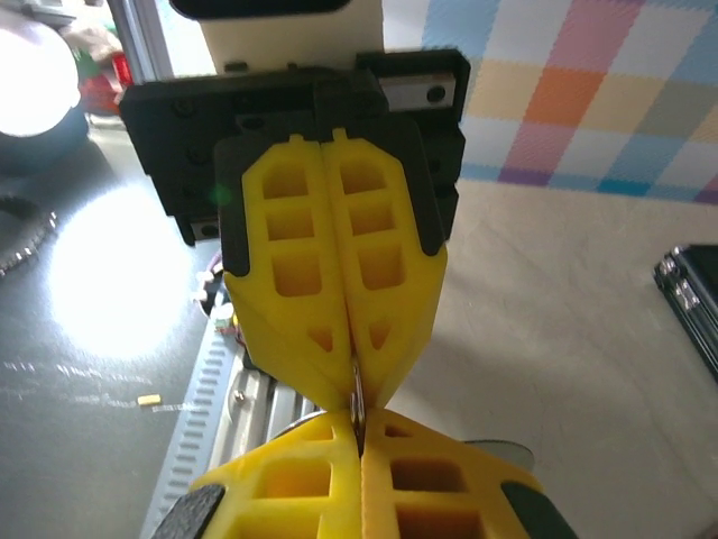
What's the camera's distance to the keys at 358,413?
About 8.7 cm.
the camera and point 665,292 less than 40 cm apart?
Nope.
Distance of point 397,101 from the lens?
About 13.4 cm.
Order point 288,19 and point 107,395 by distance to the camera: which is closest?
Point 288,19.
How far away from the viewer does point 328,308 sit?
About 9.3 cm.
Please tell me the depth of point 159,21 as seen from the camera.
About 59.1 cm.
